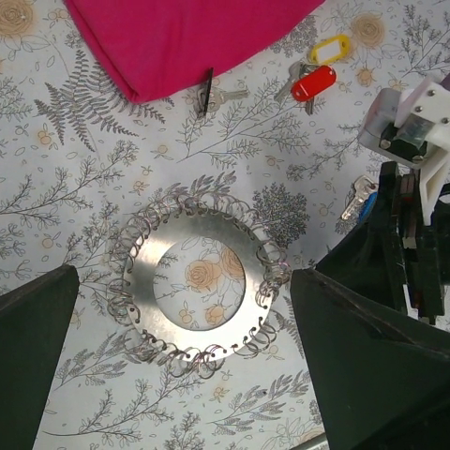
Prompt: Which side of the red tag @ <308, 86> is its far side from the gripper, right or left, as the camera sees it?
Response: right

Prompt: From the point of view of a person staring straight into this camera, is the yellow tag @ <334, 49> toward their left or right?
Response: left

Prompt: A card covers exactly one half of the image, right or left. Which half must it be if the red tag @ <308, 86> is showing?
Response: left

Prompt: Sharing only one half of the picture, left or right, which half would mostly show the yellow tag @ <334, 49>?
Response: right

